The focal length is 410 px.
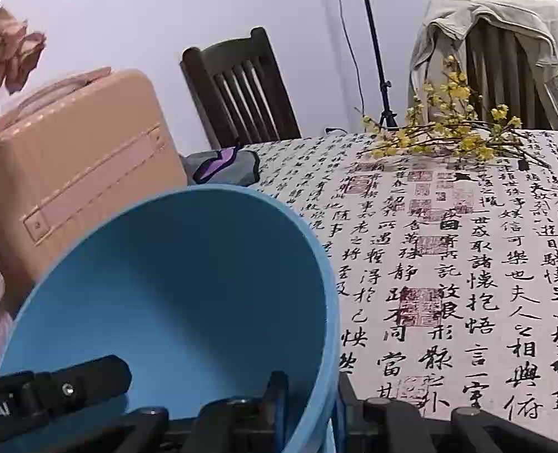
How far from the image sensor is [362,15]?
64.25 inches

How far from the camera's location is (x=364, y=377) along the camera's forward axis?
0.290m

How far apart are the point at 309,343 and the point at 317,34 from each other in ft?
6.041

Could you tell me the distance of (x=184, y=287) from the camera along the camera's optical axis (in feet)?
0.601

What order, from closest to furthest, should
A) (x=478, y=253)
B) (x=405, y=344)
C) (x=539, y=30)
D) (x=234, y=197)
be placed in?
1. (x=234, y=197)
2. (x=405, y=344)
3. (x=478, y=253)
4. (x=539, y=30)

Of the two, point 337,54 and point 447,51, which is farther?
point 337,54

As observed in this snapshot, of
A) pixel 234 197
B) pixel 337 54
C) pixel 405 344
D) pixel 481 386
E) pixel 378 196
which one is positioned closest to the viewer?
pixel 234 197

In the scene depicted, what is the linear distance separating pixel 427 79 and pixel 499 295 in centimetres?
103.2

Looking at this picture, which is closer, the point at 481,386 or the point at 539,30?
the point at 481,386

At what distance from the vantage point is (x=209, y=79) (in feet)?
3.063

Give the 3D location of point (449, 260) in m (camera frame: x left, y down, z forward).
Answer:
(-0.167, 0.031, 0.382)

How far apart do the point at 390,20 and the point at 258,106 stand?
0.913 metres

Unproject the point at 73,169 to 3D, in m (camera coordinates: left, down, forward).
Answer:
(0.255, -0.077, 0.466)

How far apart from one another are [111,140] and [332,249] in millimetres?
326

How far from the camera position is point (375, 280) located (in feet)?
1.264

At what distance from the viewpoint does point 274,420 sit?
0.299 feet

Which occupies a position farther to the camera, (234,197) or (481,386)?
(481,386)

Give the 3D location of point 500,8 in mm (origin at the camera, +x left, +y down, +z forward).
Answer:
(-649, -696, 1005)

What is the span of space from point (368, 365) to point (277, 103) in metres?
1.076

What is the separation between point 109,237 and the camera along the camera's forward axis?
175 millimetres

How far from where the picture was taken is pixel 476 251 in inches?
15.11

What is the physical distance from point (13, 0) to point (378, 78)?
5.123ft

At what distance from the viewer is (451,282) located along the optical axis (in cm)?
35.4
